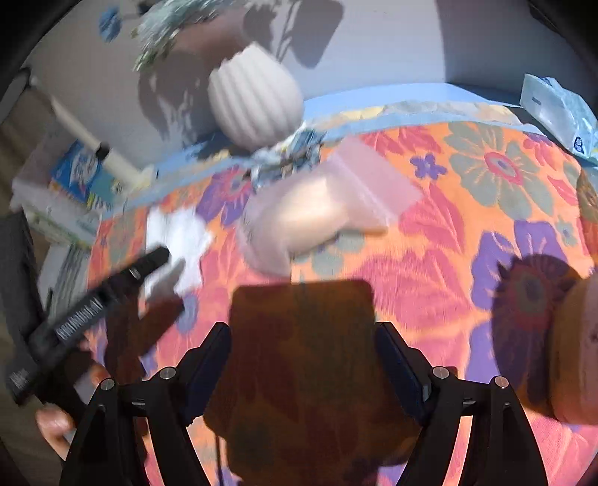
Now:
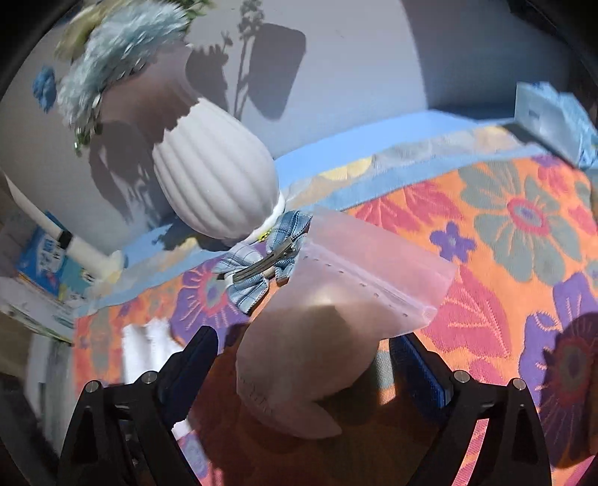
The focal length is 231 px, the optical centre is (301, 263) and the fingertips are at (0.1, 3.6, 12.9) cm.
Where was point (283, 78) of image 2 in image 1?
[320, 38]
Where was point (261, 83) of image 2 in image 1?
[302, 38]
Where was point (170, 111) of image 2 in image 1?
[229, 48]
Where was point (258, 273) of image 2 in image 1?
[279, 169]
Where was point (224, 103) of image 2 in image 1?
[269, 48]
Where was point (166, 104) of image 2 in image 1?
[227, 43]
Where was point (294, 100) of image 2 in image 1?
[328, 55]
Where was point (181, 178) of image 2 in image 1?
[230, 95]
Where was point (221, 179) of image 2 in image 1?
[261, 101]
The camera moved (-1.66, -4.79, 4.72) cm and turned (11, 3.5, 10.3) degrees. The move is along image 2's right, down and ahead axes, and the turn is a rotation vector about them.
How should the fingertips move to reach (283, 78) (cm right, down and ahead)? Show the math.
Match in image 1: (320, 38)
Lens distortion: too large to triangulate
Depth ≈ 19.3 cm
Right of the camera ≈ -2.0 cm
Down from the camera ≈ -20.4 cm
Offset = (right, down, depth) - fingertips = (-2.0, -20.4, 19.3) - (0.1, 3.6, 12.9) = (-2.1, -24.0, 6.4) cm
Between the fingers? no
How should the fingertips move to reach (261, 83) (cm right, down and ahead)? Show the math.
Match in image 1: (302, 38)
Lens distortion: too large to triangulate
Depth ≈ 19.4 cm
Right of the camera ≈ -4.5 cm
Down from the camera ≈ -19.9 cm
Offset = (right, down, depth) - fingertips = (-4.5, -19.9, 19.4) - (0.1, 3.6, 12.9) = (-4.6, -23.5, 6.5) cm
Between the fingers? no
